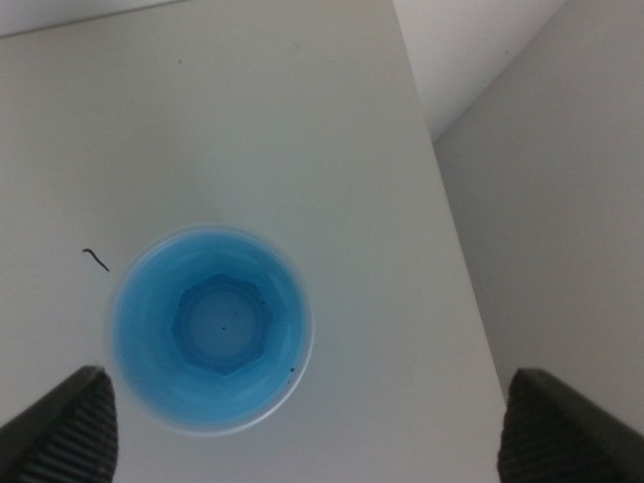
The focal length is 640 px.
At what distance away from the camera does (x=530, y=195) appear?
546 millimetres

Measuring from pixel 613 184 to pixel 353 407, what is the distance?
0.249 metres

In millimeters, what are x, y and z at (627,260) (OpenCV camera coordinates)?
(202, 13, 442)

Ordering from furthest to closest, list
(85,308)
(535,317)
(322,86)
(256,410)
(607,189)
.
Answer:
(535,317)
(607,189)
(322,86)
(85,308)
(256,410)

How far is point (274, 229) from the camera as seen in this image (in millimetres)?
314

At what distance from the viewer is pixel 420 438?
1.004 feet

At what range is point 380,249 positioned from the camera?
1.044 feet

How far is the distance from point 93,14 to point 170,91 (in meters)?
0.055

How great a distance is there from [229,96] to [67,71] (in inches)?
3.28

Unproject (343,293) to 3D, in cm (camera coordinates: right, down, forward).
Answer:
(1.1, 2.5, 31.3)

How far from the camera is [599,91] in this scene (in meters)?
0.427

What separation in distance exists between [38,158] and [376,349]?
19.1 cm

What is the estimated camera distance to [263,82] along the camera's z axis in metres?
0.323

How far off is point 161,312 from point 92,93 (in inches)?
4.66

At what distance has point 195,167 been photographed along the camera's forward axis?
31.4 centimetres

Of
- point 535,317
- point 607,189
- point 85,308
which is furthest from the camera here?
point 535,317

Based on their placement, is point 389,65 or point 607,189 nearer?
point 389,65

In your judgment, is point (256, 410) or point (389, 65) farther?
point (389, 65)

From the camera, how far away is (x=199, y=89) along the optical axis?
32.0 cm

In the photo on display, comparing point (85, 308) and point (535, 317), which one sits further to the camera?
point (535, 317)

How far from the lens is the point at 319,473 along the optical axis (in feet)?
0.983

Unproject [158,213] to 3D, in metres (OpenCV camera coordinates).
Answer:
(-0.080, -0.014, 0.310)

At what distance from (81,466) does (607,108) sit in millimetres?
411
